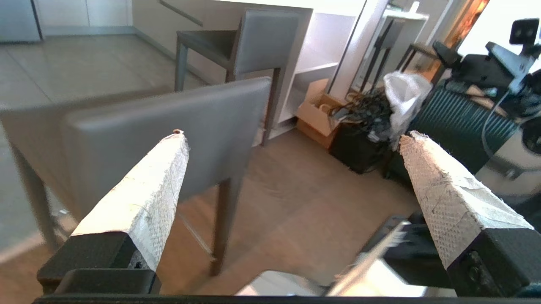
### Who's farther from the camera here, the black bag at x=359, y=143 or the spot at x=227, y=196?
the black bag at x=359, y=143

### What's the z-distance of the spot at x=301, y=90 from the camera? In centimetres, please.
182.5 cm

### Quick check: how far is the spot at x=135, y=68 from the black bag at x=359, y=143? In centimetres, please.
180.9 cm

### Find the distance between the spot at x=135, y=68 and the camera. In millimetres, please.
2185 mm

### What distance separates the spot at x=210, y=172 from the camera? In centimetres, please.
58.6 cm

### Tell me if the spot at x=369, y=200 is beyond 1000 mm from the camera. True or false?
true

